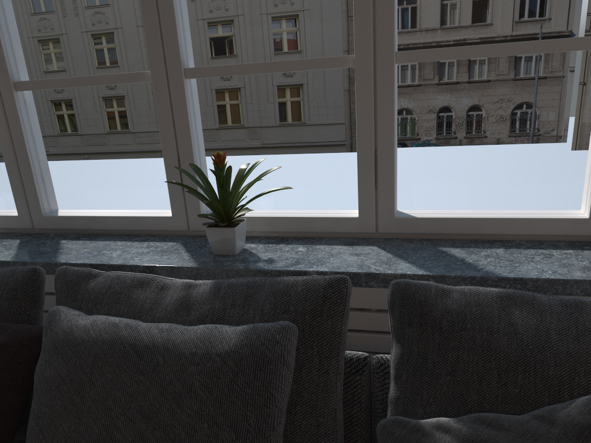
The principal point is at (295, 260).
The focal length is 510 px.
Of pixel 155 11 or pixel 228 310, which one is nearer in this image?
pixel 228 310

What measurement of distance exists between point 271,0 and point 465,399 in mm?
58620

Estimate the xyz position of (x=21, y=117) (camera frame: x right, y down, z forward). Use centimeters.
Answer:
(-103, -53, 191)

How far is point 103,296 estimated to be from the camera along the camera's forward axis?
133 cm

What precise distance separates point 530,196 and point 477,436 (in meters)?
44.0

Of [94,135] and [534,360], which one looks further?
[94,135]

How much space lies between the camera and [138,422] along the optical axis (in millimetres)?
1119

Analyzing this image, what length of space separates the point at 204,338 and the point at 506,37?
5476 cm

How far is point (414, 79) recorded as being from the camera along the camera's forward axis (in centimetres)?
5230

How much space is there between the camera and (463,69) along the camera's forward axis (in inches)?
1975

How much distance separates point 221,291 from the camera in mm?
1280

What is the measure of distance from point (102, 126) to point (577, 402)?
64.4 metres

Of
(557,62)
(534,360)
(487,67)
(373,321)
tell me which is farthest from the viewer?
(487,67)

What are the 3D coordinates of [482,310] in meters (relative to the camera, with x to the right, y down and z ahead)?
(0.40, 0.11, 1.09)

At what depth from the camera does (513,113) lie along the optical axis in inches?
1930

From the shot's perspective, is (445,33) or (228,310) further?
(445,33)

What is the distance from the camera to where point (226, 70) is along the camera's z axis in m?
1.66

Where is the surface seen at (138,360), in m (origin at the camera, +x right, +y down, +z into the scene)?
(-0.35, 0.23, 1.15)

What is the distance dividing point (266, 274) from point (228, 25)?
59.2m

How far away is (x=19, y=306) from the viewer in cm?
141

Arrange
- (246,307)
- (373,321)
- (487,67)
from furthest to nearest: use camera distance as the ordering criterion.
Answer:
(487,67), (373,321), (246,307)

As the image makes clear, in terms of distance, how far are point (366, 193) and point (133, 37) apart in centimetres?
6224

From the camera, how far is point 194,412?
1.09m
